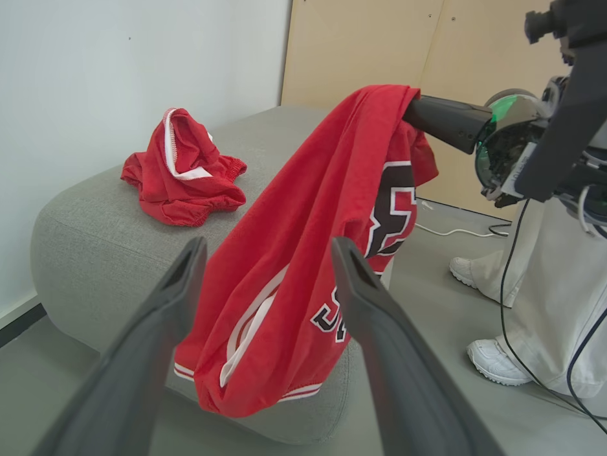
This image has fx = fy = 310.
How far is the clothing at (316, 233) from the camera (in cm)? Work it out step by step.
Physical span ≈ 29.8 cm
Edges: (215, 411), (401, 86)
Span in the image = sqrt((401 - 215)^2 + (411 - 86)^2) = 374 px
Depth = focal length * physical span / span in the image = 310 * 29.8 / 374 = 24.7 cm
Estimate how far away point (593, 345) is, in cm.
56.6
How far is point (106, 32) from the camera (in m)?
0.600
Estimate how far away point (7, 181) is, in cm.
51.9
